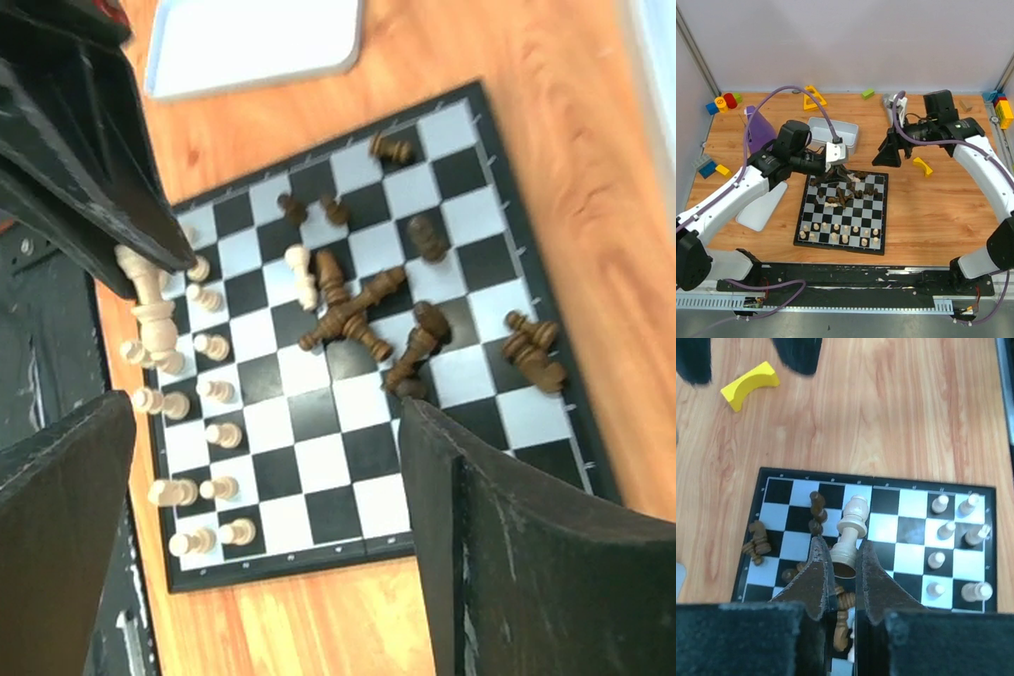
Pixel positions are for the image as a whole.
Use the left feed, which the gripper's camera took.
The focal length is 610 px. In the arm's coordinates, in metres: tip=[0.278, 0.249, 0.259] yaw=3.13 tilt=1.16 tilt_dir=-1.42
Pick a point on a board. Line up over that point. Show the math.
Board: at (374, 465)
Going straight down, the gripper lands at: (425, 457)
Offset right in the picture ≈ -0.029 m
Offset up in the picture ≈ -0.005 m
Picture right, in the arm's axes = (cos(yaw), sin(yaw)) = (cos(3.13), sin(3.13)) = (-1.000, 0.012)
Picture up, in the arm's axes = (-sin(yaw), cos(yaw)) = (-0.012, -1.000)
Move = offset right · picture right + offset up · picture up = -0.029 · (-1.000, 0.012) + (-0.005) · (-0.012, -1.000) = (0.029, 0.005) m
Target = tip + move = (0.278, 0.249) + (0.029, 0.005) = (0.307, 0.254) m
Length of the move = √(0.029² + 0.005²) = 0.029 m
Lined up before the move (within 0.02 m)? 0.029 ≥ 0.02, so no
